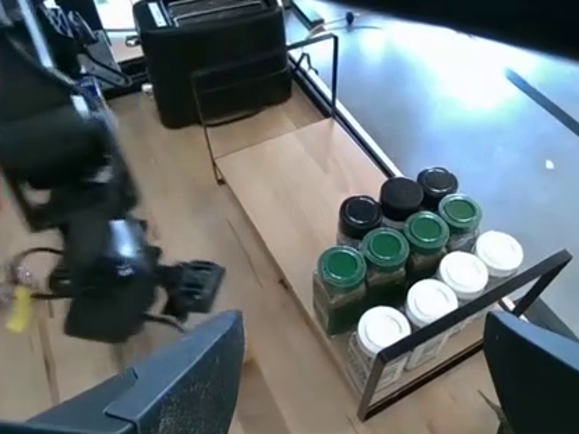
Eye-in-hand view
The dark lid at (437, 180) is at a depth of 0.477 m.
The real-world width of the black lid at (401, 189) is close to 0.042 m.
